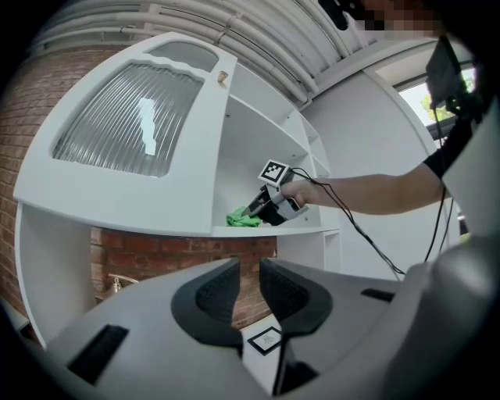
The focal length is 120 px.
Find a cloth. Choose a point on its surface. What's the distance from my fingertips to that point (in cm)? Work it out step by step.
Where the fingertips would meet: pixel (257, 254), depth ≈ 11.0 cm
Cloth: pixel (244, 219), depth ≈ 33.6 cm
Ahead = object depth - fingertip depth = 33.6 - 11.0 = 22.6 cm
Right of the fingertips ≈ -2.4 cm
Down from the fingertips ≈ 0.4 cm
Straight-line distance = √(ahead² + right² + down²) = √(22.6² + (-2.4)² + 0.4²) = 22.7 cm
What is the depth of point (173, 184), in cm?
12.1
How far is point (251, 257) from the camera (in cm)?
54.1
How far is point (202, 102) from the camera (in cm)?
16.6
